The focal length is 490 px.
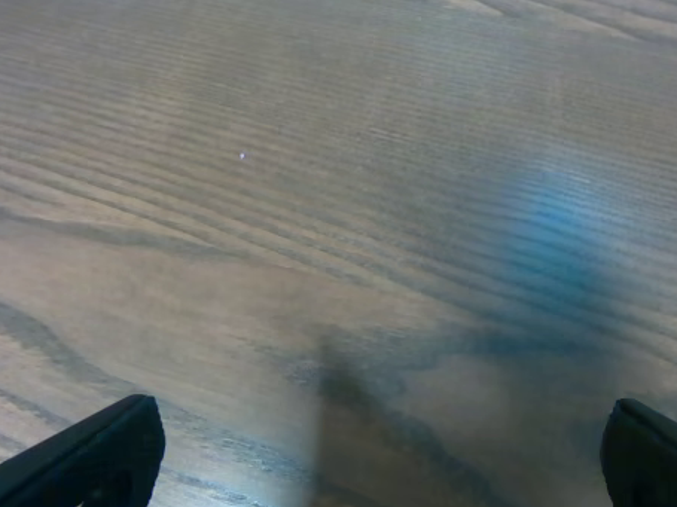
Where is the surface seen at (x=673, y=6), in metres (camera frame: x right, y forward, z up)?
(0.192, 0.258, 0.142)

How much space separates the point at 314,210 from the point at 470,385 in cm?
10.2

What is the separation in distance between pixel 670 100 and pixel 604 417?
16.6 cm

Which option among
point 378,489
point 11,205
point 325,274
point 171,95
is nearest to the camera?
point 378,489

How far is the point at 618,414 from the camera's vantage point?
8.7 centimetres

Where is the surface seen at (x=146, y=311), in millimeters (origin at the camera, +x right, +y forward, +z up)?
(-80, 209, -24)

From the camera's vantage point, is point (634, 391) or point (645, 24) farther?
point (645, 24)

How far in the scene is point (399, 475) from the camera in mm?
171

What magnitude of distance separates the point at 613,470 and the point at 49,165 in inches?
10.48

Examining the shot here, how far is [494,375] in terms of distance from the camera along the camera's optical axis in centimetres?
18.2

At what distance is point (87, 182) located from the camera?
0.793 ft

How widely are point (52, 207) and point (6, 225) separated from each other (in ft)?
0.071

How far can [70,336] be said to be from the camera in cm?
20.8

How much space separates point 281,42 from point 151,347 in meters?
0.177

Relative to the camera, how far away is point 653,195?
207 millimetres

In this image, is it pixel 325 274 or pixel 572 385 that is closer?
pixel 572 385

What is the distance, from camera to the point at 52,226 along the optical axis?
0.763ft

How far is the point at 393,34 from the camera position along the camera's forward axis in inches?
10.50

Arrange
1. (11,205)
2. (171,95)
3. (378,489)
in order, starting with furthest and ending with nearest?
(171,95) → (11,205) → (378,489)

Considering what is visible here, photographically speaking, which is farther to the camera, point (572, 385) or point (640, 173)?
point (640, 173)

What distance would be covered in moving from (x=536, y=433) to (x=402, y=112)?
0.160 metres

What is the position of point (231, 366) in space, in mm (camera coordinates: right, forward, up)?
(-42, 195, -45)

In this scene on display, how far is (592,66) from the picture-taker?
0.244 meters
